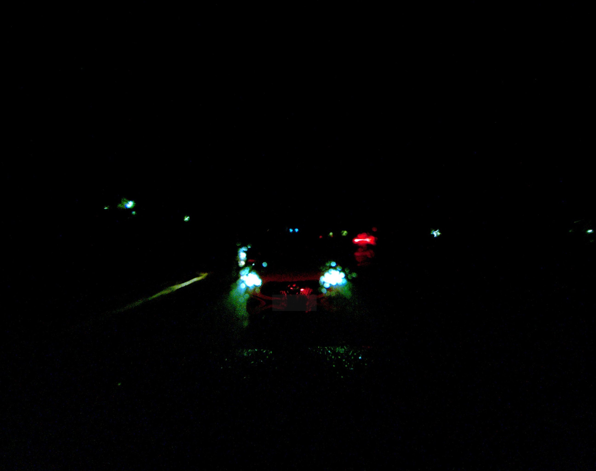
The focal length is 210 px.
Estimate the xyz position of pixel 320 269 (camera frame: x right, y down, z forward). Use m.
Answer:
(0.40, 0.59, 3.90)

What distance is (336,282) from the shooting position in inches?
143

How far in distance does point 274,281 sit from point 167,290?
4.74m

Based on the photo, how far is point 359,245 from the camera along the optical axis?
1930cm

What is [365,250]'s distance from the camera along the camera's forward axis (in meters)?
19.0

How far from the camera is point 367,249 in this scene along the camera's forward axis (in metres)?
22.1

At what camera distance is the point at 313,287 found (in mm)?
3318

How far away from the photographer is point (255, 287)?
3439 millimetres

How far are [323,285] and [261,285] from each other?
39.6 inches

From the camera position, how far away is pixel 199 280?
8.11 metres

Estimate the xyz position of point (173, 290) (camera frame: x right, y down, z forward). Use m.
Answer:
(-3.91, 1.65, 6.53)

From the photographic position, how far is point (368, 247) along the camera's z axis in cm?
1897

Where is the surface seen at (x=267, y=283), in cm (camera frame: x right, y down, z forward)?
(-51, 75, 343)

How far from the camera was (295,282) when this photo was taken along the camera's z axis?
3.40 meters
